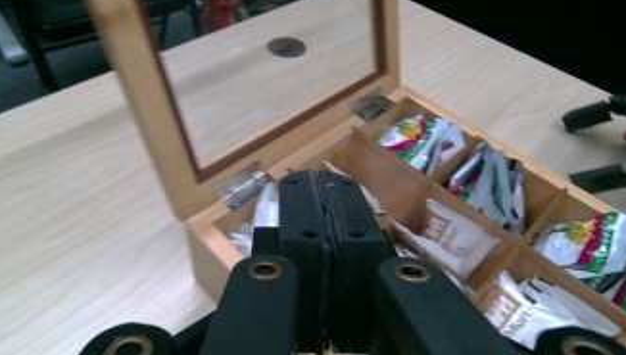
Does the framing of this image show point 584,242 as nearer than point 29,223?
Yes

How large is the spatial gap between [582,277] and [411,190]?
0.366 ft

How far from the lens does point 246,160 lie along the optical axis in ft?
0.904

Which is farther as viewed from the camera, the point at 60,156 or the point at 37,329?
the point at 60,156

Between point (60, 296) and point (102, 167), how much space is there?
127 mm

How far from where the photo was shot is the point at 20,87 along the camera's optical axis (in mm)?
1397

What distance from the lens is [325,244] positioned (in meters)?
0.083

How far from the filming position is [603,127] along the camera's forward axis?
48.9 cm

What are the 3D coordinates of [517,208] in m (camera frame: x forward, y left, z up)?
(0.290, -0.137, -0.021)

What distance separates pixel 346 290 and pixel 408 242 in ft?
0.700

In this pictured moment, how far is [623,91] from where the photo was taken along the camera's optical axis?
1.477ft

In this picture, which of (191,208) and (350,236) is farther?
(191,208)

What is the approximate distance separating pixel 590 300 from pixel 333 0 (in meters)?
0.254

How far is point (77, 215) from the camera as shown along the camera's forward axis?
0.331 metres

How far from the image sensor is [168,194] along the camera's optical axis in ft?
0.816

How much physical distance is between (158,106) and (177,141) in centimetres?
2.3

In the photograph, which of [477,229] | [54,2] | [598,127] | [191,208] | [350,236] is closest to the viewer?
[350,236]

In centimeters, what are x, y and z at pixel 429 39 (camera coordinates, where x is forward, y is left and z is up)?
(58.6, -15.7, 18.9)

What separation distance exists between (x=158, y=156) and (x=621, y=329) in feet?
0.922

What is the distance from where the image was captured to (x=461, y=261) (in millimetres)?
270

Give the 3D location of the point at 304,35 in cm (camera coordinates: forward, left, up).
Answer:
(29.6, 0.7, 10.0)

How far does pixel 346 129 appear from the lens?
327mm

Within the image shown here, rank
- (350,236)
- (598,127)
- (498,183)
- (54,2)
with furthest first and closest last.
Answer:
(54,2)
(598,127)
(498,183)
(350,236)
